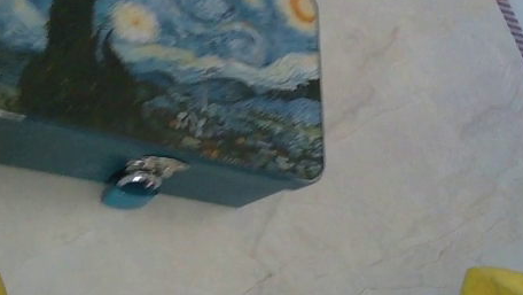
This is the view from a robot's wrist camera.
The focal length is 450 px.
Query: With pixel x increasing to the right, is the padlock's x-coordinate minus the image centre's x negative or positive?
Result: Negative
Query: Viewed in portrait after a clockwise quarter-turn, does the padlock lie toward the bottom or top?
Result: Top
